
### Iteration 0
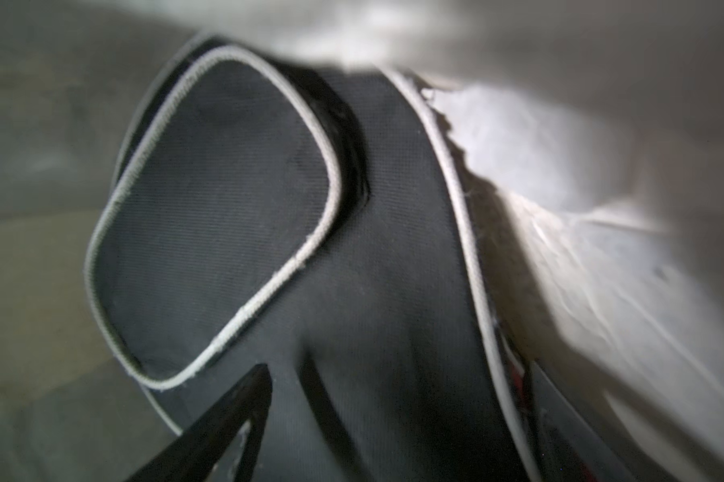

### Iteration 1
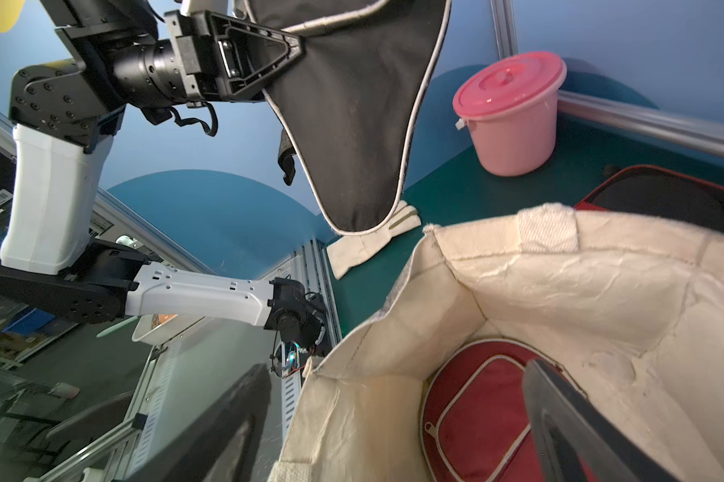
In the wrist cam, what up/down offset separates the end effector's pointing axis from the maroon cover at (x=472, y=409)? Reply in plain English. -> Jog 10.7 inches down.
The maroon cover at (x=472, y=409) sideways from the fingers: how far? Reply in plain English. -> 4.5 inches to the right.
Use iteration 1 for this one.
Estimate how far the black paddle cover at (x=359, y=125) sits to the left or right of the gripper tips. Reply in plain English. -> 1.0 inches to the left.
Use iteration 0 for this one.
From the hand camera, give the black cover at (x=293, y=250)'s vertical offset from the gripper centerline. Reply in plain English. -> Nudge it 1.4 inches up.
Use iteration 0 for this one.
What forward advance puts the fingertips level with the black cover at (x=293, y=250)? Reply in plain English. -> I'd say 0.9 inches.
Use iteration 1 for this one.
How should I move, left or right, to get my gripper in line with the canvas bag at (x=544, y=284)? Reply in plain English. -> Right, I think.
